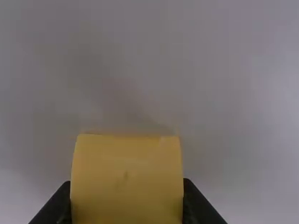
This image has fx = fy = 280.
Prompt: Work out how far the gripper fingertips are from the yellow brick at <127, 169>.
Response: 2.0 cm.

